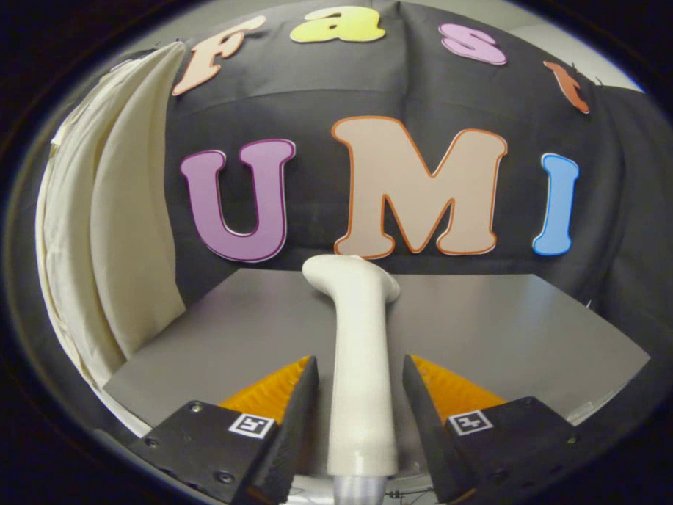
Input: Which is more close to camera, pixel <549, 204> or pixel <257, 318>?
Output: Pixel <257, 318>
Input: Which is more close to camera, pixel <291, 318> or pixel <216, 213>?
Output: Pixel <291, 318>
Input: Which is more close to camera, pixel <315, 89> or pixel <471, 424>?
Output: Pixel <471, 424>
